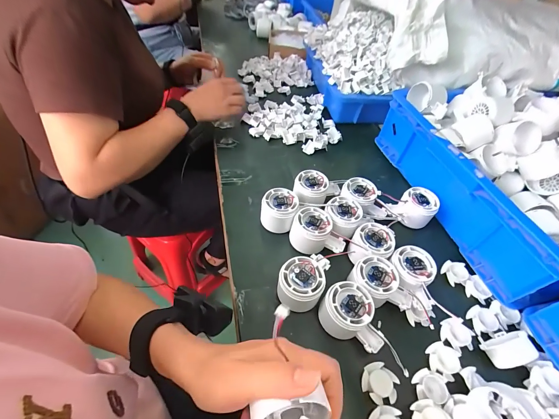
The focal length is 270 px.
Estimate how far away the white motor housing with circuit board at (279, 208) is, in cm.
44.1
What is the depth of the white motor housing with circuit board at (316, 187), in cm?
48.0
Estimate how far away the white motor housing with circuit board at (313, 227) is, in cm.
42.0
